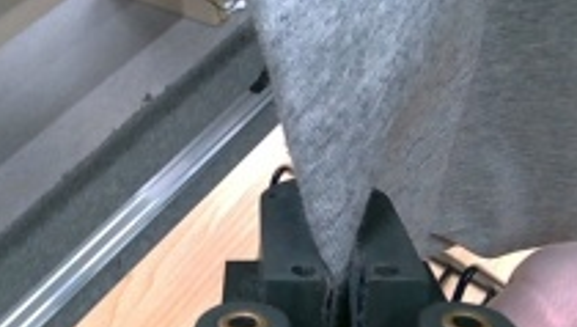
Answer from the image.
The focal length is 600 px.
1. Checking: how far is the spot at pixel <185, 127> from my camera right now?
1.45 m.
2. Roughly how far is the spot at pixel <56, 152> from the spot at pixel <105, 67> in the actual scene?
0.33 m.
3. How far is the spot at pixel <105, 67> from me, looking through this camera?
1.69 m.
